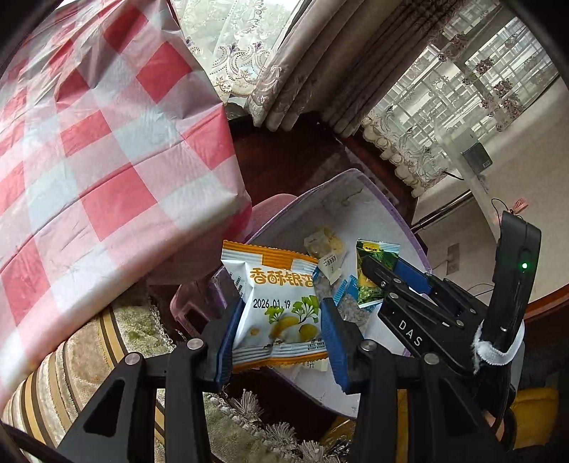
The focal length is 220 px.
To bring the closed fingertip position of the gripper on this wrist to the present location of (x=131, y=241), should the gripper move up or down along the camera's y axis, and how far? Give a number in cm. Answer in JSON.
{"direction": "up", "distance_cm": 3.8}

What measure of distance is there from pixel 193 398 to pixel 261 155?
1231 mm

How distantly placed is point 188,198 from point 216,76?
0.934 m

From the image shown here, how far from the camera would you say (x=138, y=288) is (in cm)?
15.1

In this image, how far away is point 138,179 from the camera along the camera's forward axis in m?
0.150

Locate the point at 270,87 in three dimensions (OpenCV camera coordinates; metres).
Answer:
(-0.047, -0.736, 0.822)

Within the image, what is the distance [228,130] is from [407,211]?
169.7 cm

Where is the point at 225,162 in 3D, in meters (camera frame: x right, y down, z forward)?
(-0.049, -0.076, 0.184)

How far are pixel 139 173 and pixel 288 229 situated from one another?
256mm

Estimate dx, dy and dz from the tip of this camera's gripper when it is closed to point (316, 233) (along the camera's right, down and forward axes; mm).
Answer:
(62, -56, 241)

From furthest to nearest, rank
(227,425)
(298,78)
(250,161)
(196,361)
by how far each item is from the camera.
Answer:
1. (250,161)
2. (298,78)
3. (227,425)
4. (196,361)

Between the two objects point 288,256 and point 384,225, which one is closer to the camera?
point 288,256

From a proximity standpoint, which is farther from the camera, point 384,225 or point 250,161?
point 250,161

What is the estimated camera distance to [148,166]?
6.22 inches

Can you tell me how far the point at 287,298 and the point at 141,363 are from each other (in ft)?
0.241

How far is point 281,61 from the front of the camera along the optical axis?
2.319 ft

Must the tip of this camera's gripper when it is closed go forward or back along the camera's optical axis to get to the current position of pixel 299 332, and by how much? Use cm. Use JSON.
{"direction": "back", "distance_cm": 2.3}

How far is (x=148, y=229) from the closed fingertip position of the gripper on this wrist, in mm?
109

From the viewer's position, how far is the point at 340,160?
4.931 feet

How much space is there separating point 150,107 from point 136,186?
0.102 meters

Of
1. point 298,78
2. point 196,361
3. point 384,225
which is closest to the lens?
point 196,361

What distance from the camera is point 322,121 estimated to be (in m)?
1.408

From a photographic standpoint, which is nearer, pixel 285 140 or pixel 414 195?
pixel 285 140

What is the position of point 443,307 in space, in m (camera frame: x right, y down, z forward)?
(0.154, 0.058, 0.159)

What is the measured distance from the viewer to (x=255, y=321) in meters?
0.095

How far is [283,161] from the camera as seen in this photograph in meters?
1.211

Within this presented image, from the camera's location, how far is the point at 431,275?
0.582 ft
